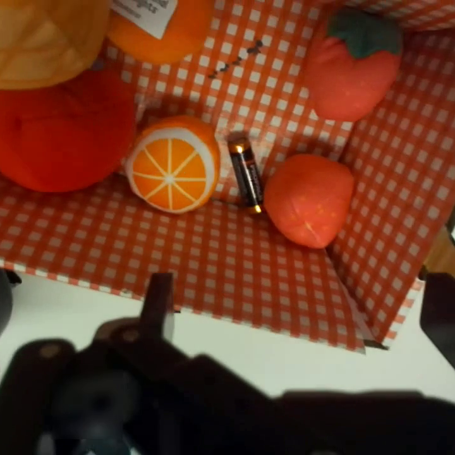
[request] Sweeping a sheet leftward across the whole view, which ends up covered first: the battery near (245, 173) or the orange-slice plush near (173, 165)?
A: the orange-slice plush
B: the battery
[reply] B
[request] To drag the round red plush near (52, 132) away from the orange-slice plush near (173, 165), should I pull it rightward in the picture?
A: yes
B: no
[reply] B
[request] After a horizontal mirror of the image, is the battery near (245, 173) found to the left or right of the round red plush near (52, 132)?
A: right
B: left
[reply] B
